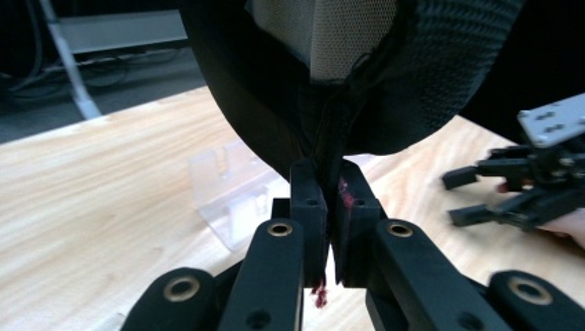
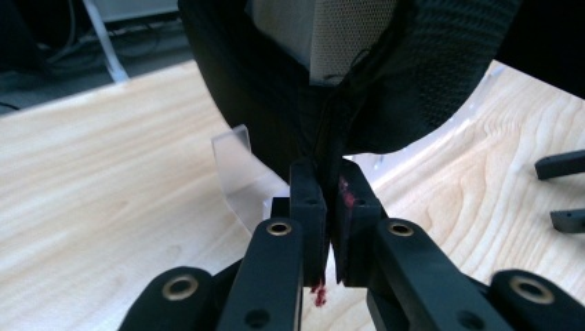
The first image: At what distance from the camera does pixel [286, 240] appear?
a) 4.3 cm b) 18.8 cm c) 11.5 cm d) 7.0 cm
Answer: d)
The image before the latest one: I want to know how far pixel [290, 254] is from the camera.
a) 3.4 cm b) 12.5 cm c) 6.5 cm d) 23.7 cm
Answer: c)
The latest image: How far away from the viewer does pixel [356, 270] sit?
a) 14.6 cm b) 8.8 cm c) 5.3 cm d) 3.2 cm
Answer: b)
